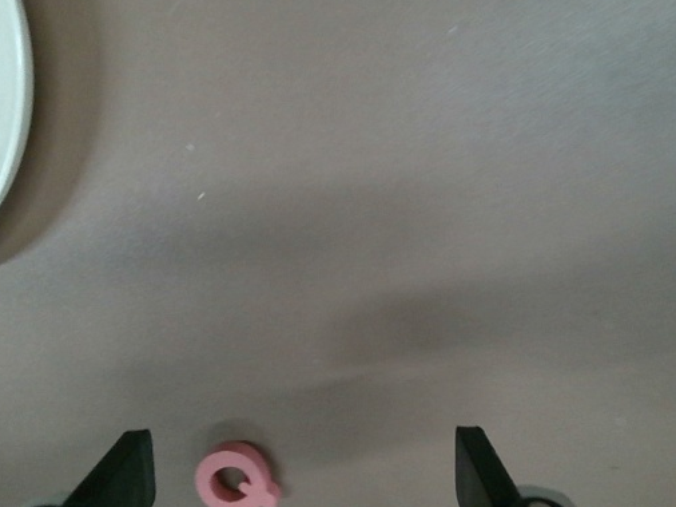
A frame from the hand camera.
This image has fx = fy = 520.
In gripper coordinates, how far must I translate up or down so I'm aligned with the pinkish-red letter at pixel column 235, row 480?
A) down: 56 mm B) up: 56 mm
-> A)
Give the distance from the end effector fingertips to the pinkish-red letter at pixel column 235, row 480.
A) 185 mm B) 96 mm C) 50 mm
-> B)
